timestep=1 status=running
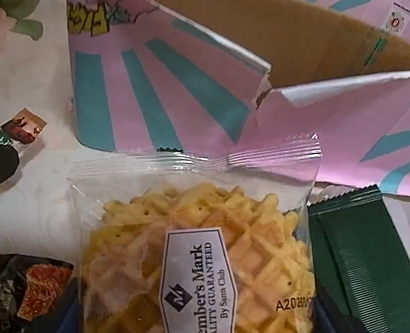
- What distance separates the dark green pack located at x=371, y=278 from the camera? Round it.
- Roughly 12 centimeters
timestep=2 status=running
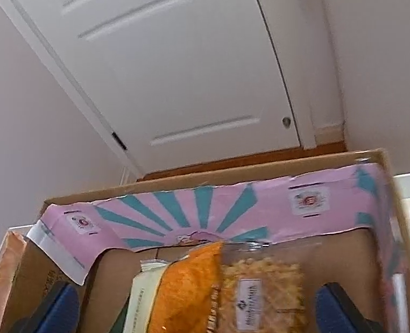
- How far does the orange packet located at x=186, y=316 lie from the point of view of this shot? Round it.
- Roughly 22 centimeters
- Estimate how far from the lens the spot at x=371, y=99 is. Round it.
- Roughly 56 centimeters
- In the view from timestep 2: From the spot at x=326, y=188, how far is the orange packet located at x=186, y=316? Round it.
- Roughly 14 centimeters
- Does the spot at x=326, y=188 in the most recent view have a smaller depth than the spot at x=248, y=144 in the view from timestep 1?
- No
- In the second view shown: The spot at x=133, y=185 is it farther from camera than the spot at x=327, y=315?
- Yes
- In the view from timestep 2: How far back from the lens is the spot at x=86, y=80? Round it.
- Roughly 120 centimeters
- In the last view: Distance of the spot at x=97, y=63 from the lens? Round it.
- Roughly 115 centimeters
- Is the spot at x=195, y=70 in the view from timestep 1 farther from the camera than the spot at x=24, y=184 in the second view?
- No
